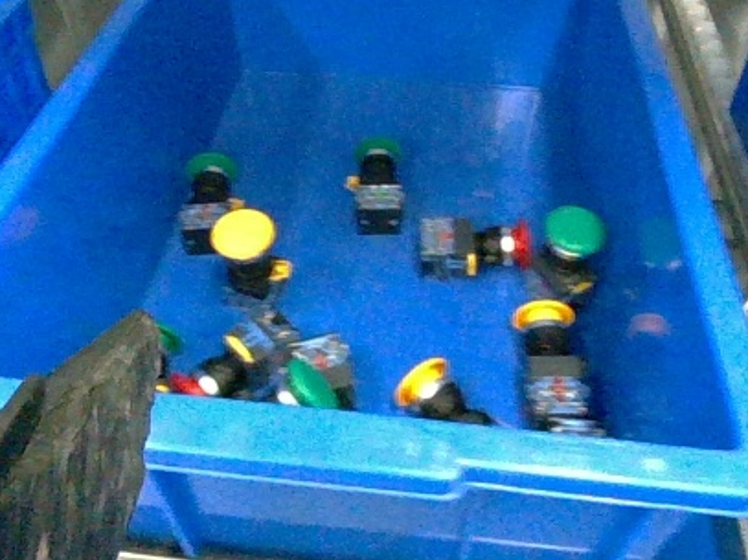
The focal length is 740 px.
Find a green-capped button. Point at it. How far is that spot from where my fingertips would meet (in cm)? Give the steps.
Where the fingertips would meet: at (450, 332), depth ≈ 10.2 cm
Green-capped button: at (576, 232), depth ≈ 47.7 cm
Forward = object depth − fingertip depth = 47.7 − 10.2 = 37.5 cm
Right of the fingertips ≈ 11.5 cm
Down from the fingertips ≈ 1.4 cm
Straight-line distance = √(forward² + right² + down²) = √(37.5² + 11.5² + 1.4²) = 39.2 cm
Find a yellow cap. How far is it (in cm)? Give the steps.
Pixel: (245, 232)
Opposite edges: (216, 248), (270, 221)
Span in pixels = √((270 − 216)² + (248 − 221)²) = 60 px
Actual span ≈ 4.0 cm
Depth = focal length × actual span ÷ span in pixels = 740 × 4.0 ÷ 60 = 49.3 cm
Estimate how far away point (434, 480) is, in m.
0.25
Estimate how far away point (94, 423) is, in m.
0.08
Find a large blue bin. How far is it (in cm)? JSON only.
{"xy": [289, 85], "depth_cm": 72.1}
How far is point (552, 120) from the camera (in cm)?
66.7
